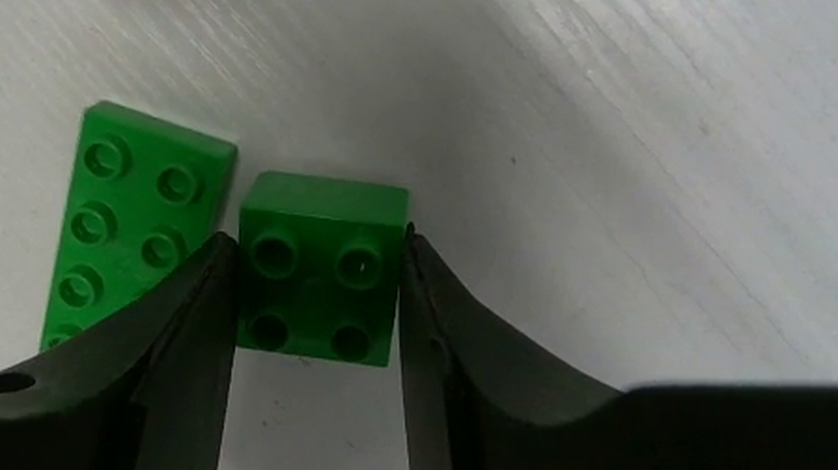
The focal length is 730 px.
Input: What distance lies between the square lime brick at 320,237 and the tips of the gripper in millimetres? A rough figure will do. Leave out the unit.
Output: 11
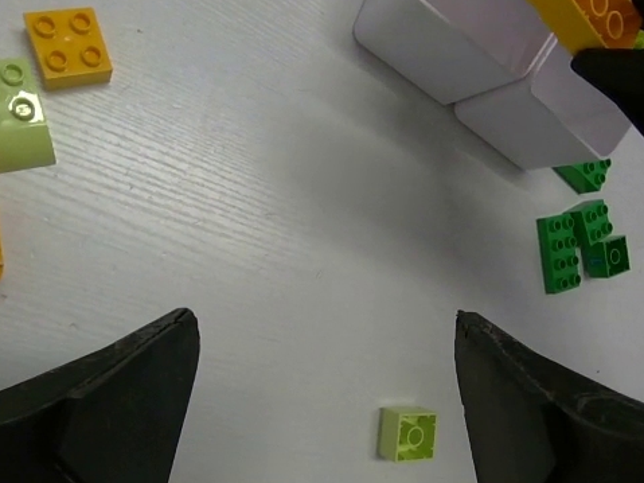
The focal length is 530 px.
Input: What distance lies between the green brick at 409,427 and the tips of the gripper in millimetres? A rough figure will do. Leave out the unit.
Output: 225
